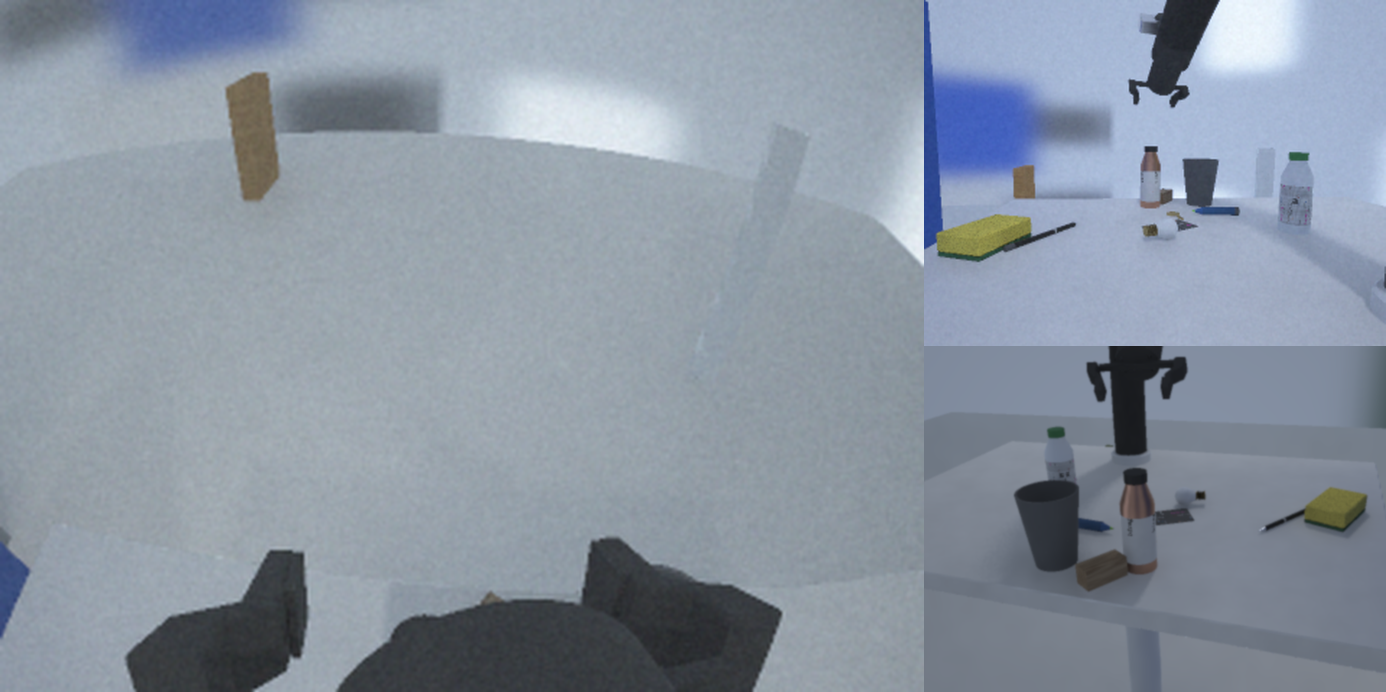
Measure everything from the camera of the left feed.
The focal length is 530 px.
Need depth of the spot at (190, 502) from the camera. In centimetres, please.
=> The spot at (190, 502) has a depth from the camera of 137.7 centimetres.
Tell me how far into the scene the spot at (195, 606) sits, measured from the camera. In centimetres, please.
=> From the lens, the spot at (195, 606) is about 30.6 centimetres away.
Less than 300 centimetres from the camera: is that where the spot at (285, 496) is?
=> Yes.
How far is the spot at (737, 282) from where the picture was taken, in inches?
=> The camera sees the spot at (737, 282) at a depth of 68.1 inches.
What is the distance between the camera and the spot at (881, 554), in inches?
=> In this image, the depth of the spot at (881, 554) is roughly 55.4 inches.
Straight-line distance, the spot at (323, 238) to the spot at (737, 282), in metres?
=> The actual distance between the spot at (323, 238) and the spot at (737, 282) is close to 1.962 metres.
